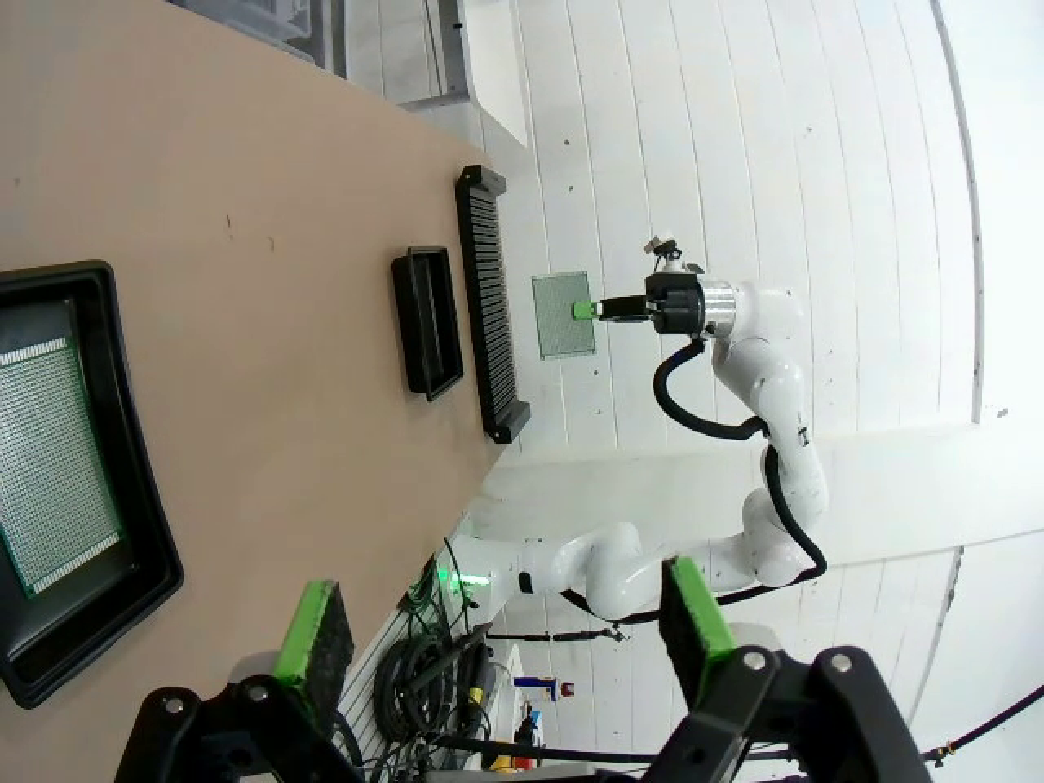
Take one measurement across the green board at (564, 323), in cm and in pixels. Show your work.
True size ~ 11.3 cm
Edges: (559, 275), (568, 356)
Size in pixels = sqrt((568 - 559)**2 + (356 - 275)**2) = 81 px
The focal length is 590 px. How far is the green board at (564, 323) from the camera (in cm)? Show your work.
Depth = focal length * true size / size in pixels = 590 * 11.3 / 81 = 82.3 cm
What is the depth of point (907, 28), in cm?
155.0
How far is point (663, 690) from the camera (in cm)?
233.8
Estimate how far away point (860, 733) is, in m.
0.073
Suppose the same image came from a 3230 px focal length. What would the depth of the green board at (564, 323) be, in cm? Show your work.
Depth = focal length * true size / size in pixels = 3230 * 11.3 / 81 = 450.6 cm
